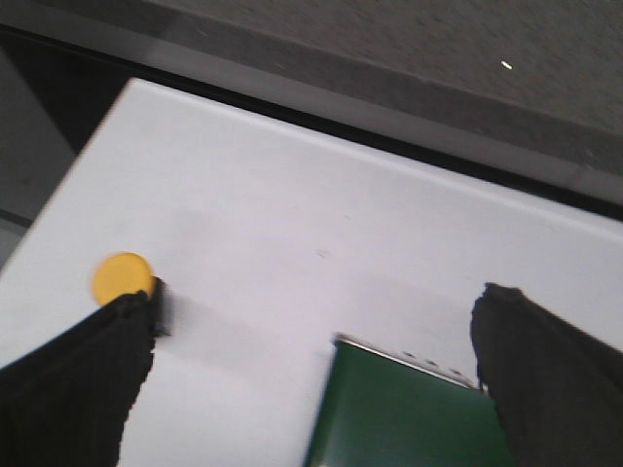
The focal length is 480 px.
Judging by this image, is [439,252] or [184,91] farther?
[184,91]

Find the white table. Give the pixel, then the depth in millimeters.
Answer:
[292, 225], 398 millimeters

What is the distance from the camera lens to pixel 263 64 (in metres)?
0.406

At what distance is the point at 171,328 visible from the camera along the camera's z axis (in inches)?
13.79

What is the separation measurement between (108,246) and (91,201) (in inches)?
1.86

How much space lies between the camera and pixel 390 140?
1.463ft

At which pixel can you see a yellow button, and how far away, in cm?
(123, 276), 29.1 cm

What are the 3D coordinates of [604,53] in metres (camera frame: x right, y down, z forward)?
(0.227, -0.123, 0.374)

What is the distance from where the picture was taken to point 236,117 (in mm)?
453

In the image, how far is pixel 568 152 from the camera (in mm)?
369

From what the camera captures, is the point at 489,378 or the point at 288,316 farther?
the point at 288,316

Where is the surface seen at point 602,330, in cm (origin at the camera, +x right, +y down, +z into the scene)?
(22.0, 9.0, 36.6)

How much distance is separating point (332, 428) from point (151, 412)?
0.447 feet

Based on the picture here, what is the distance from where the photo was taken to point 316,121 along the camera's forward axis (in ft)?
1.487

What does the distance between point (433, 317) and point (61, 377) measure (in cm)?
32.4

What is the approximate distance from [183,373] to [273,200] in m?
0.154

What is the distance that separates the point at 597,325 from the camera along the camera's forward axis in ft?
1.205

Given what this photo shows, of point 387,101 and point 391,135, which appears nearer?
point 387,101

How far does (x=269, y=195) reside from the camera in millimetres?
413
